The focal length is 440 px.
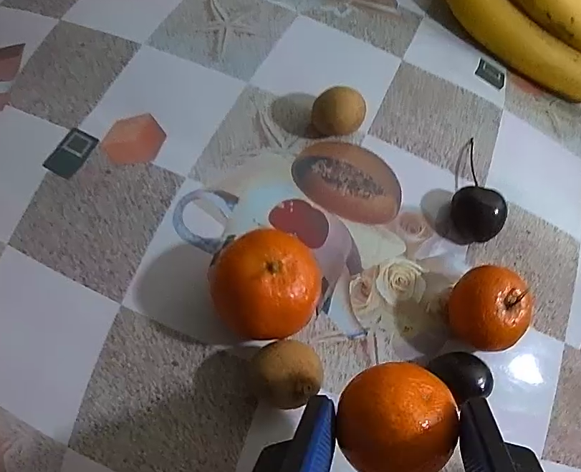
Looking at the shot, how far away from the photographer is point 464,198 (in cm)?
19.2

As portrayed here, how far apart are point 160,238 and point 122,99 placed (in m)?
0.08

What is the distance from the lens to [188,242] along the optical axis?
0.18 m

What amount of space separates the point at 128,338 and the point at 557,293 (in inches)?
8.10

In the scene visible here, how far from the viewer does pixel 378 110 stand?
22.2 cm

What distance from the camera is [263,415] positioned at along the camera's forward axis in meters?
0.16

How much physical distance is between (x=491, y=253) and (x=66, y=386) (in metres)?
0.20

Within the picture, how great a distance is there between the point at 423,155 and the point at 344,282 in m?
0.08

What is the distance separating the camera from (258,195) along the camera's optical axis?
196 millimetres

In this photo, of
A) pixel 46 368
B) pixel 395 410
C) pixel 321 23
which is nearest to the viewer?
pixel 395 410

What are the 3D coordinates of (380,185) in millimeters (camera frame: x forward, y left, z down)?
(206, -42, -25)

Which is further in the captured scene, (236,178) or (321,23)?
(321,23)

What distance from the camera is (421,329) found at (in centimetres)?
18.1

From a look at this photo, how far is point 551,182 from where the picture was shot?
0.22m

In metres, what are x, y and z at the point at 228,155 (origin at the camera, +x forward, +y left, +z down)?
(0.201, 0.030, -0.037)

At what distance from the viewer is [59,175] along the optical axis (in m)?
0.19

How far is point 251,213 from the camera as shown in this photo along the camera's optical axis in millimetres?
192

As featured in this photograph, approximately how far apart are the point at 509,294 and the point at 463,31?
204mm

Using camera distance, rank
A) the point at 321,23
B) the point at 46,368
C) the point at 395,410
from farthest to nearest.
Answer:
1. the point at 321,23
2. the point at 46,368
3. the point at 395,410

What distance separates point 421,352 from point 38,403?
0.17 metres

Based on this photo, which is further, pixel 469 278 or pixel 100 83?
pixel 100 83

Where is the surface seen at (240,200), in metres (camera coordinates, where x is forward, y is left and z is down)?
(0.194, 0.022, -0.016)
